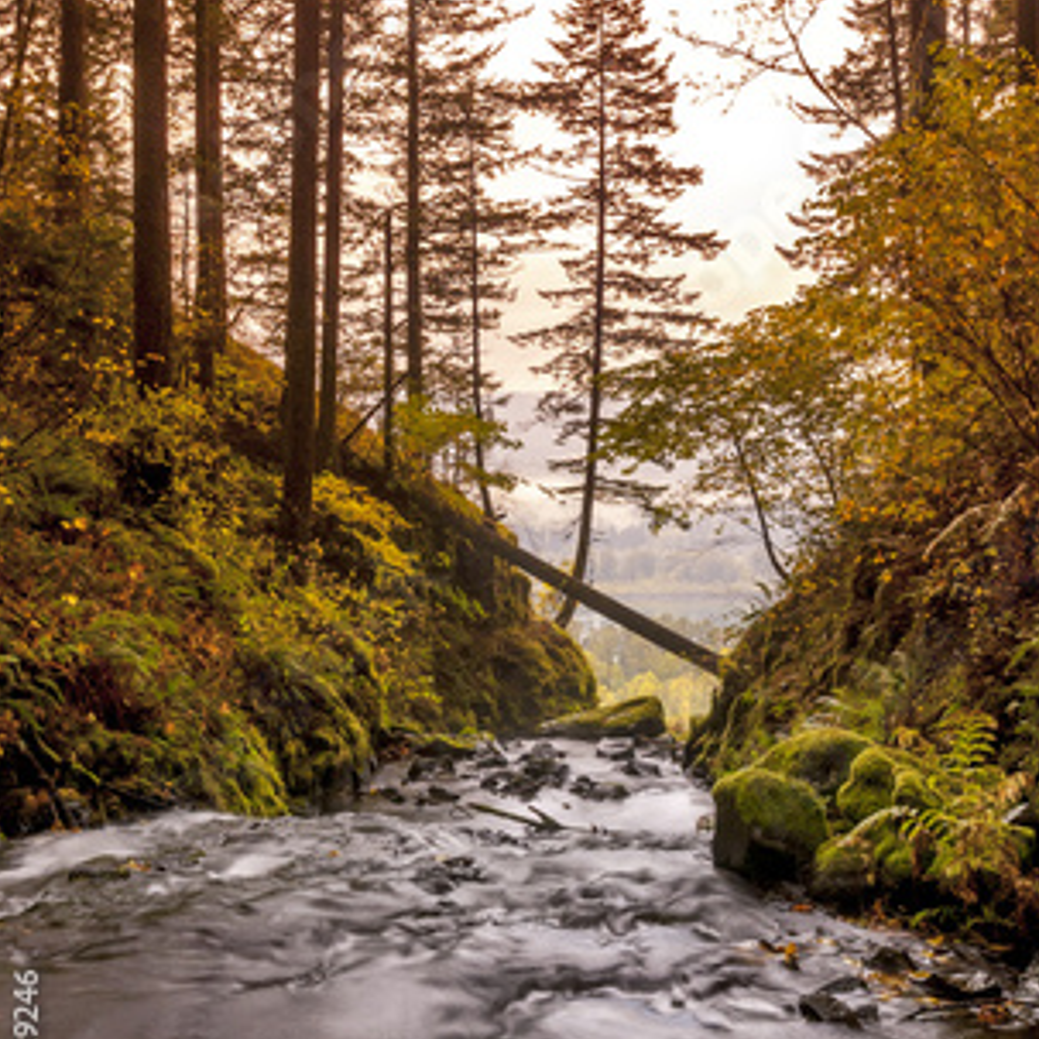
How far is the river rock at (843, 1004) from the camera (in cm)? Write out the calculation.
Opposite edges: (798, 1005), (878, 1005)
True size ≈ 34.6 cm
Apparent size = 878 − 798 = 80 px
Focal length ≈ 970 px
Depth = focal length × true size / apparent size = 970 × 34.6 / 80 = 419.5 cm
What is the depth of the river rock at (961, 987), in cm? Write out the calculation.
Opposite edges: (922, 986), (1000, 985)
True size ≈ 34.7 cm
Apparent size = √((1000 − 922)² + (986 − 985)²) = 78 px
Depth = focal length × true size / apparent size = 970 × 34.7 / 78 = 431.5 cm
